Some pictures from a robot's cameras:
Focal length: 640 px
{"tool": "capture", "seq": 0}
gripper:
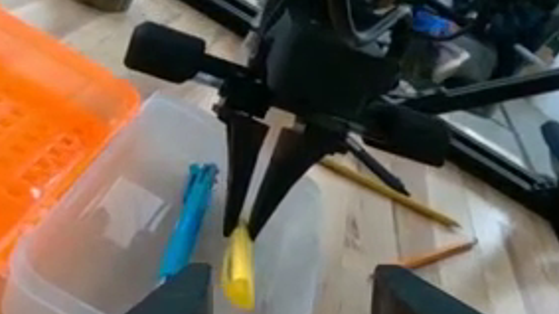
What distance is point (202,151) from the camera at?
Close to 437 millimeters.

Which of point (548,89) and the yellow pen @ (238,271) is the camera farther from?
Farther: point (548,89)

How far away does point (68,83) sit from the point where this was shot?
Depth: 426 millimeters.

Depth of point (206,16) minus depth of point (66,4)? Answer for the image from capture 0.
Just about 172 millimeters.

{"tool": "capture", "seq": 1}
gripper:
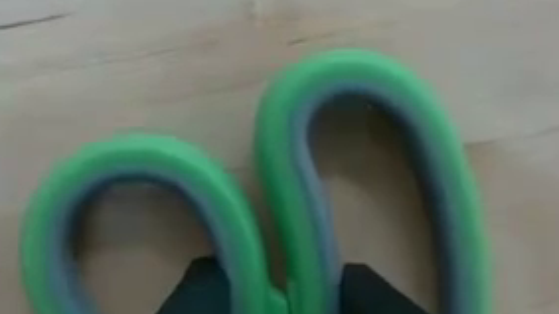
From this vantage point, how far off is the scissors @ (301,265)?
100 millimeters, roughly.

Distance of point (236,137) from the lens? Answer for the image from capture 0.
Around 364 millimeters.

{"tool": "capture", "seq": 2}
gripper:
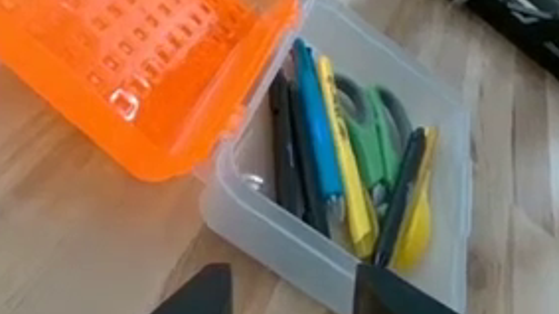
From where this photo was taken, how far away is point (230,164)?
289 millimeters or so.

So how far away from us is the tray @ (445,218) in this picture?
Looks like 395 millimeters.

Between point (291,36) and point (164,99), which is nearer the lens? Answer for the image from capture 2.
Point (164,99) is closer.

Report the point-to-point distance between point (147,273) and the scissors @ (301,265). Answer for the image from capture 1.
I'd say 26 millimeters.

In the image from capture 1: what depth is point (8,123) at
I'd say 105 millimeters.

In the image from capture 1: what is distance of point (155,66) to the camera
106 millimeters, roughly.

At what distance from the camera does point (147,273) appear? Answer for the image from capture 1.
It's about 105 millimeters away.

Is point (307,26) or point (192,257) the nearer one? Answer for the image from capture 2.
Going with point (192,257).

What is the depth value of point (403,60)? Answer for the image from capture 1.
Maybe 107 millimeters.

